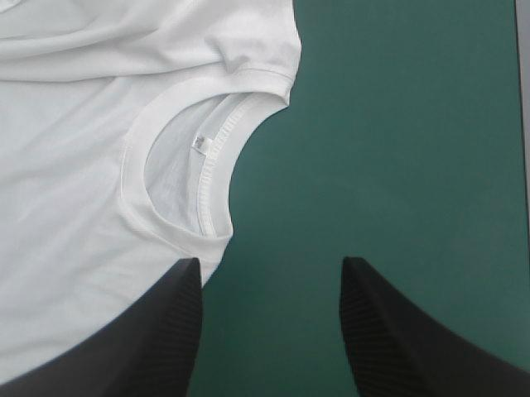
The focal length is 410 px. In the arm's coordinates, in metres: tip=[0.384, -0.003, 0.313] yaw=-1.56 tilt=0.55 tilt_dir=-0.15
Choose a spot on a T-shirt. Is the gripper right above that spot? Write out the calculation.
T-shirt: at (135, 99)
Spot straight below the gripper: (236, 264)
Offset right in the picture ≈ -0.096 m
Offset up in the picture ≈ 0.144 m
Picture right, in the arm's axes = (cos(yaw), sin(yaw)) = (cos(-1.56), sin(-1.56)) = (0.011, -1.000)
Picture up, in the arm's axes = (-sin(yaw), cos(yaw)) = (1.000, 0.011)
Move = offset right · picture right + offset up · picture up = -0.096 · (0.011, -1.000) + 0.144 · (1.000, 0.011) = (0.143, 0.098) m
New position = tip + move = (0.384, -0.003) + (0.143, 0.098) = (0.527, 0.095) m
Distance to move = √(0.143² + 0.098²) = 0.173 m
Lined up (within 0.02 m)? 0.173 ≥ 0.02, so no
